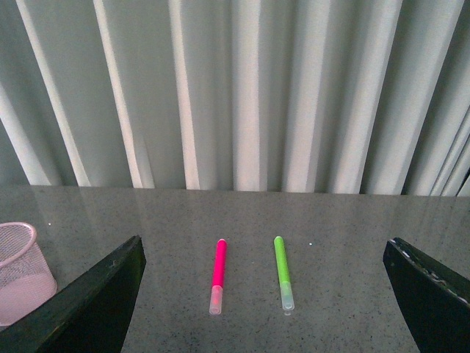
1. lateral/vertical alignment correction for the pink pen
3.3 centimetres left / 26.3 centimetres down
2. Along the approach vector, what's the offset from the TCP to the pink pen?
About 24.3 centimetres
